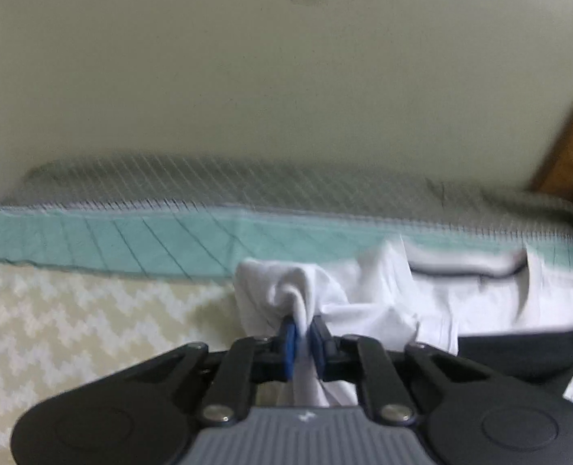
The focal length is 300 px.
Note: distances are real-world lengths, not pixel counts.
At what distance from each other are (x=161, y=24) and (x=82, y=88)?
0.129 metres

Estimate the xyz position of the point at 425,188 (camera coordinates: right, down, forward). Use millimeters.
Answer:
(168, -56, 339)

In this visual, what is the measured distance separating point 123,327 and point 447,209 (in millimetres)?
350

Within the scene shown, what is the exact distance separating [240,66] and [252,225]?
165 millimetres

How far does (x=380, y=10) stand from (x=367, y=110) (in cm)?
11.4

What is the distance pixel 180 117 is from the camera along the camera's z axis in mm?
311

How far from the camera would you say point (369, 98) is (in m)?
0.293

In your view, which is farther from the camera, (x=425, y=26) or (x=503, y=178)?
(x=503, y=178)

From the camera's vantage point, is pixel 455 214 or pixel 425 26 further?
pixel 455 214

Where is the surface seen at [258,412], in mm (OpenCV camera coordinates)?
(-7, 41, 60)

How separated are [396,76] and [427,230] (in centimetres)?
16.9

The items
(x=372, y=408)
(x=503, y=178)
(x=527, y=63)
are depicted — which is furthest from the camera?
(x=503, y=178)

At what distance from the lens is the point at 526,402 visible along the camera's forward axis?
1.85 inches

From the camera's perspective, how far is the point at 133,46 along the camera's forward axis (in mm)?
254

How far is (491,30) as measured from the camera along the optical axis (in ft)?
0.720

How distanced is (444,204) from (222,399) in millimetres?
344

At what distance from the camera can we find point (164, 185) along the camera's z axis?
0.309 metres

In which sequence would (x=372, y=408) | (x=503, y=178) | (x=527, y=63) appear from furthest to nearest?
(x=503, y=178), (x=527, y=63), (x=372, y=408)

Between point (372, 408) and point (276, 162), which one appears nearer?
point (372, 408)

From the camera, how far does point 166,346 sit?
0.174 meters

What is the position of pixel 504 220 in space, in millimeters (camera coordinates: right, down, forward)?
(279, -19, 318)

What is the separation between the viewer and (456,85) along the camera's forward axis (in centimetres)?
27.1

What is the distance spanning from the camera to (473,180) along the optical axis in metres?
0.344
